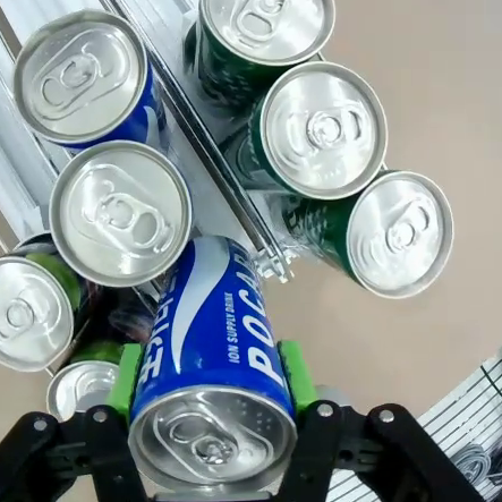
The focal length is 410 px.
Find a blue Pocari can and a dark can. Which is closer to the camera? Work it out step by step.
Blue Pocari can: pixel (213, 425), depth ≈ 10.1 cm
Dark can: pixel (389, 235), depth ≈ 15.1 cm
Depths: 10.1 < 15.1
Answer: blue Pocari can
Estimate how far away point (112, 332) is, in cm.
19.4
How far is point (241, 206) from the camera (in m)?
0.283
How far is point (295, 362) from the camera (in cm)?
12.9
